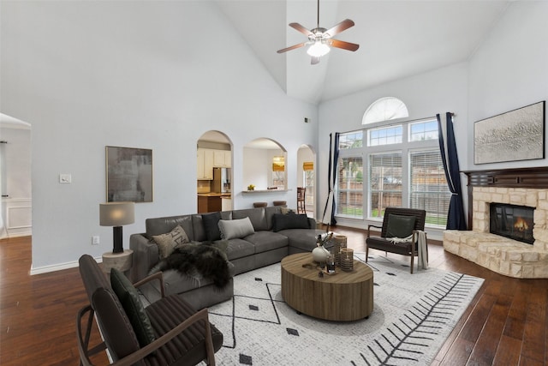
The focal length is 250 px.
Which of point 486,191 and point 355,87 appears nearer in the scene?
point 486,191

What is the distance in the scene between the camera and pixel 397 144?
250 inches

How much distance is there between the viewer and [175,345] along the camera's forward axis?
1.50 meters

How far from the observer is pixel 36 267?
12.2ft

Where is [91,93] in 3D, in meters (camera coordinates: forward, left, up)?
(4.09, 2.94, 1.44)

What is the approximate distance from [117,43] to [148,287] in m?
4.03

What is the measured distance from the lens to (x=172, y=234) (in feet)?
10.5

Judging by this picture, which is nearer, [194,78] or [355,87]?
[194,78]

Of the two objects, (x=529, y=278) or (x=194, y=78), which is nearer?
(x=529, y=278)

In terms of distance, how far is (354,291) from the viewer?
7.79 ft

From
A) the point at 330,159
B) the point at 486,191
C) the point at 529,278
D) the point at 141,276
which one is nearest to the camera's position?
the point at 141,276

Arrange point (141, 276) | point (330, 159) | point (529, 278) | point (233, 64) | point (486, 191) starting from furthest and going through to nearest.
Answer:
point (330, 159) → point (233, 64) → point (486, 191) → point (529, 278) → point (141, 276)

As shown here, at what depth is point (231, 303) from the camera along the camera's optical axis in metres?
2.81

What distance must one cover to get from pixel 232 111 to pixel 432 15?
14.2 feet

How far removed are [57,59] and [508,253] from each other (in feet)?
23.3

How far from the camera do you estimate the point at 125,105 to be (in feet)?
14.4

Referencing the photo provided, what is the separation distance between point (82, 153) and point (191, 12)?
3.46 metres

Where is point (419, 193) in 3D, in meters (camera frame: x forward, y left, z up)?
(6.09, -3.49, -0.25)

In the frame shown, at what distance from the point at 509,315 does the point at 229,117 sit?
5.49 meters

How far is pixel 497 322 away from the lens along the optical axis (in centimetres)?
242

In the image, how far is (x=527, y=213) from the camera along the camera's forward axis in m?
4.14

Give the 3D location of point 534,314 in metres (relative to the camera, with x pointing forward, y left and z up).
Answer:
(2.57, -2.63, -1.32)

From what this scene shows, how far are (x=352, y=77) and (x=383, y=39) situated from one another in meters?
1.23
